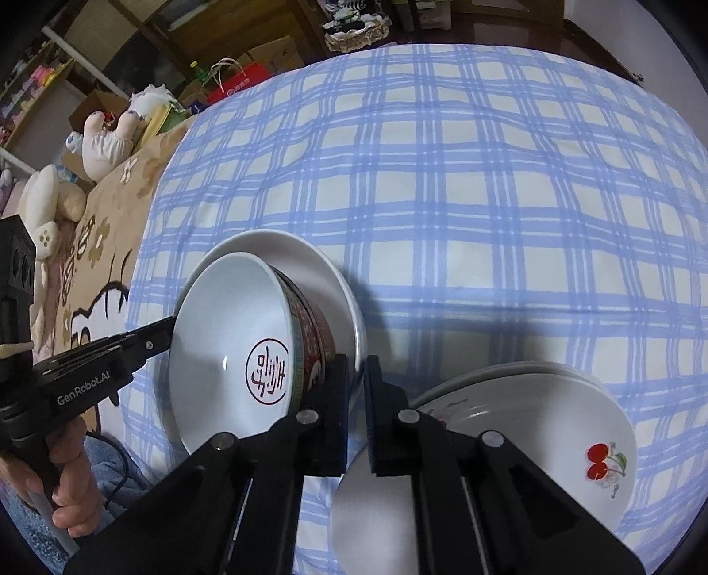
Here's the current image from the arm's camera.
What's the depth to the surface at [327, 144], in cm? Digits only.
21.5
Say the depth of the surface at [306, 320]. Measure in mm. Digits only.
117
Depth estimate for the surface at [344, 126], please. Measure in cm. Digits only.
21.4
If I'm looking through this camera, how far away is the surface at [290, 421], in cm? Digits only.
7.6
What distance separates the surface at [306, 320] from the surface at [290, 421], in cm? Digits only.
4.9
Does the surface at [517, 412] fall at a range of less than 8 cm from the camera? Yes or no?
no
